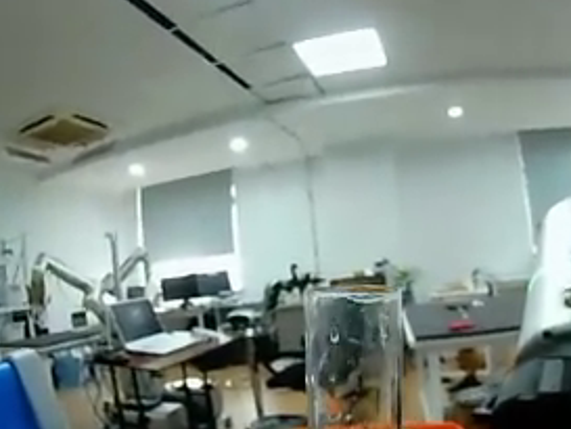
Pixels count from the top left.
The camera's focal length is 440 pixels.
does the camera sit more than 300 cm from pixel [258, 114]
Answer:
Yes.
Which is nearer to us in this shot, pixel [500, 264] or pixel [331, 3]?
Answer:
Pixel [331, 3].
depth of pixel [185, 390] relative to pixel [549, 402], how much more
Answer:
238 cm.
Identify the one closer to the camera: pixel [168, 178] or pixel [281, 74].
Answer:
Pixel [281, 74].
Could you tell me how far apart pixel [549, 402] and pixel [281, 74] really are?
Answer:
356 cm.
